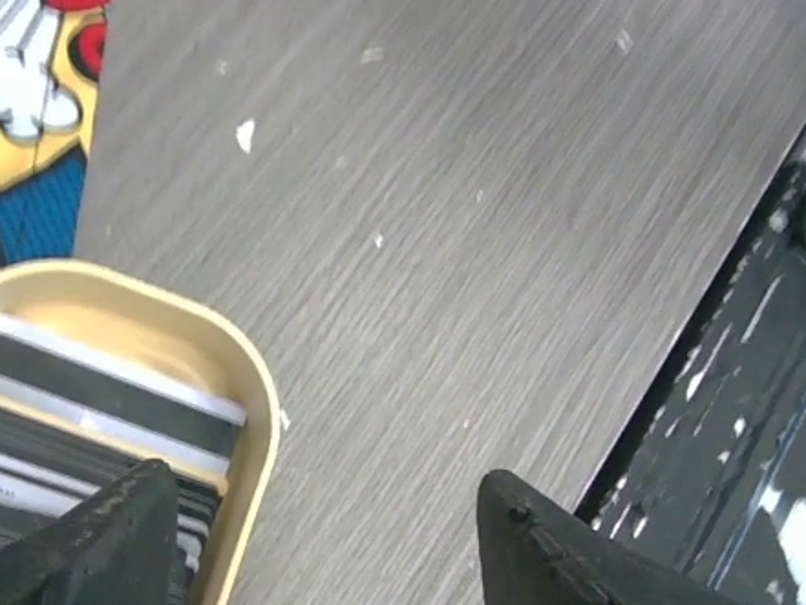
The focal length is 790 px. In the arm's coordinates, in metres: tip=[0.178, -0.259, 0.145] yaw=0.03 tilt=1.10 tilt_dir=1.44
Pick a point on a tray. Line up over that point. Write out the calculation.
Tray: at (134, 320)
Going straight down, the gripper lands at: (235, 504)
Gap right in the picture ≈ -0.032 m
Gap up in the picture ≈ 0.058 m
Picture right, in the arm's axes = (cos(yaw), sin(yaw)) = (cos(0.03), sin(0.03)) = (1.000, 0.030)
Picture up, in the arm's axes = (-sin(yaw), cos(yaw)) = (-0.030, 1.000)
Move = gap right × picture right + gap up × picture up = -0.032 × (1.000, 0.030) + 0.058 × (-0.030, 1.000) = (-0.034, 0.057) m
New position = tip + move = (0.178, -0.259) + (-0.034, 0.057) = (0.144, -0.202) m
Length of the move = √((-0.034)² + 0.057²) = 0.066 m
Lined up already (within 0.02 m)? 0.066 ≥ 0.02, so no
